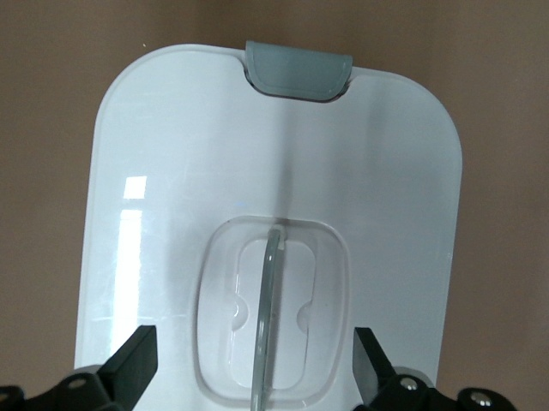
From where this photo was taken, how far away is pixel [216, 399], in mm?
218 millimeters.
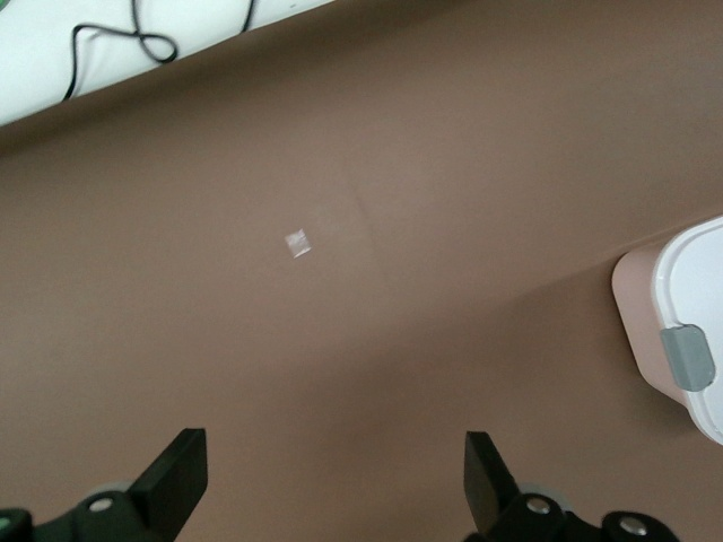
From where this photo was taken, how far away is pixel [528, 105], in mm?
557 millimeters.
